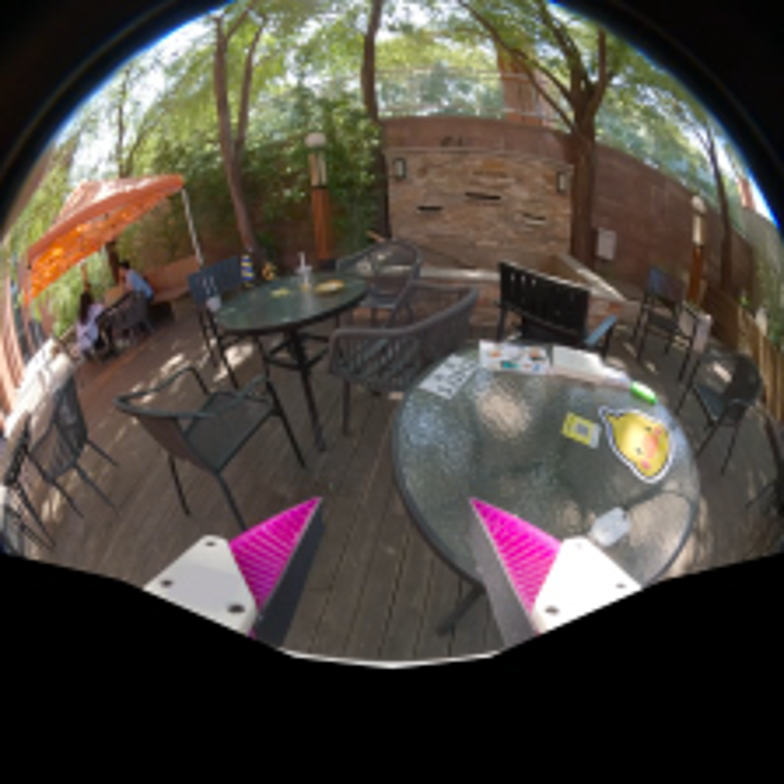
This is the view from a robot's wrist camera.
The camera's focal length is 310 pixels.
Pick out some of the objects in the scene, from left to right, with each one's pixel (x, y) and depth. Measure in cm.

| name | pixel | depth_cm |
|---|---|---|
| black metal chair | [208, 439] | 108.5 |
| black metal chair | [225, 278] | 199.2 |
| lamp post | [316, 141] | 246.2 |
| gray wicker chair | [428, 323] | 98.6 |
| white paper sheet | [453, 372] | 77.5 |
| black metal chair | [547, 309] | 120.7 |
| white book | [565, 362] | 75.0 |
| yellow card | [579, 428] | 58.6 |
| yellow cartoon mouse pad | [638, 439] | 53.3 |
| green object | [645, 393] | 63.7 |

